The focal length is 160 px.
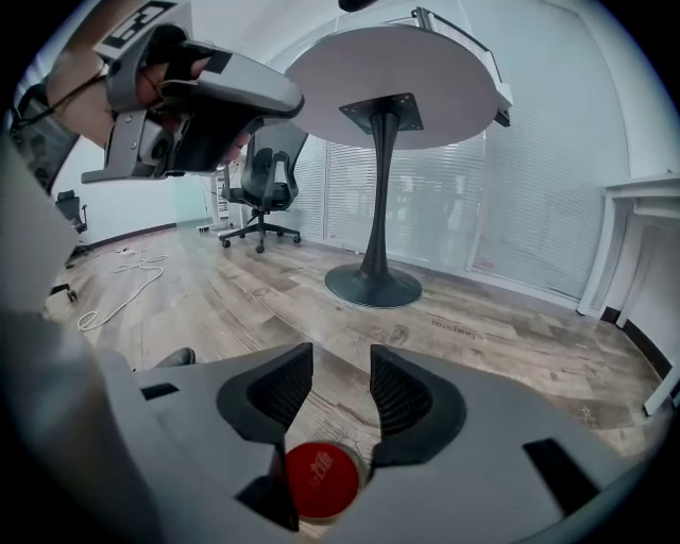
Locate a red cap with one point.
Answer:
(320, 481)

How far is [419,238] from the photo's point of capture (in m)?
0.90

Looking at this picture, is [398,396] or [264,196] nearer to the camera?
[398,396]

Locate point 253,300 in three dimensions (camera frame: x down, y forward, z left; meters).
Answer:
(0.120, 0.515, 0.311)

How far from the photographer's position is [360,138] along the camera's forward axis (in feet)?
2.25

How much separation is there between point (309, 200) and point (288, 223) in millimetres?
375

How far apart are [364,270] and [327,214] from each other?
752 mm

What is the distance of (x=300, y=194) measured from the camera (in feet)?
4.48

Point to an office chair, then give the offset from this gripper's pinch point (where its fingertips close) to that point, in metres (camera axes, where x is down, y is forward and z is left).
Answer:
(260,175), offset (-0.682, 0.858, 0.560)

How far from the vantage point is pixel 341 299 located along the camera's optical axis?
555mm

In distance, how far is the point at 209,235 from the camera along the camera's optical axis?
162.7cm

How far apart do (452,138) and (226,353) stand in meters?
1.10

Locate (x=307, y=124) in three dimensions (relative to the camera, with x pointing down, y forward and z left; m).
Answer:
(-0.620, 0.562, 0.151)

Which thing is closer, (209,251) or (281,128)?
(281,128)

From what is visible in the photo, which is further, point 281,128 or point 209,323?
point 281,128

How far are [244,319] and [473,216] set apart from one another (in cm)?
110.4

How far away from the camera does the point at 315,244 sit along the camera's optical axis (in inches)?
51.23

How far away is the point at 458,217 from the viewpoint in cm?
74.0

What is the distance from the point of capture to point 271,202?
1054 mm
